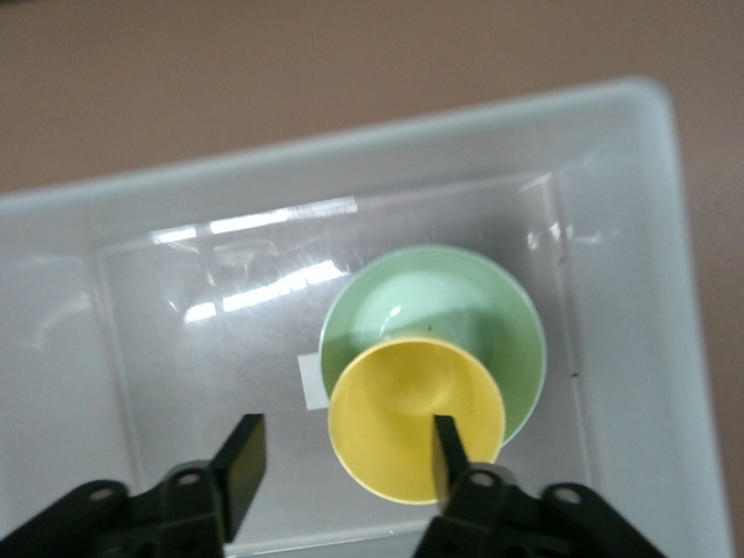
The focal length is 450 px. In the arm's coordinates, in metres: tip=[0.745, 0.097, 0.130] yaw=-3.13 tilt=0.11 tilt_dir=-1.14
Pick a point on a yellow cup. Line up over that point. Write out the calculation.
Yellow cup: pixel (401, 383)
Where the gripper would land: (366, 390)
Offset right in the picture: about 0.021 m
Offset up in the picture: about 0.001 m
Picture right, in the arm's axes = (cos(yaw), sin(yaw)) = (cos(-3.13), sin(-3.13)) = (-1.000, -0.012)
Picture up, in the arm's axes = (-sin(yaw), cos(yaw)) = (0.012, -1.000)
Move = offset right * picture right + offset up * picture up = 0.021 * (-1.000, -0.012) + 0.001 * (0.012, -1.000) = (-0.021, -0.001) m
Goal = tip + move = (0.745, 0.097) + (-0.021, -0.001) = (0.724, 0.096) m
Distance to move = sqrt((-0.021)^2 + (-0.001)^2) = 0.021 m
Lined up before moving (within 0.02 m)? 0.021 >= 0.02, so no
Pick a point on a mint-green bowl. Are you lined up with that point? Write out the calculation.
Mint-green bowl: pixel (445, 293)
Where the gripper would land: (366, 390)
Offset right in the picture: about 0.051 m
Offset up in the picture: about 0.056 m
Picture right, in the arm's axes = (cos(yaw), sin(yaw)) = (cos(-3.13), sin(-3.13)) = (-1.000, -0.012)
Picture up, in the arm's axes = (-sin(yaw), cos(yaw)) = (0.012, -1.000)
Move = offset right * picture right + offset up * picture up = 0.051 * (-1.000, -0.012) + 0.056 * (0.012, -1.000) = (-0.050, -0.057) m
Goal = tip + move = (0.745, 0.097) + (-0.050, -0.057) = (0.695, 0.040) m
Distance to move = sqrt((-0.050)^2 + (-0.057)^2) = 0.076 m
Lined up (within 0.02 m)? 0.076 >= 0.02, so no
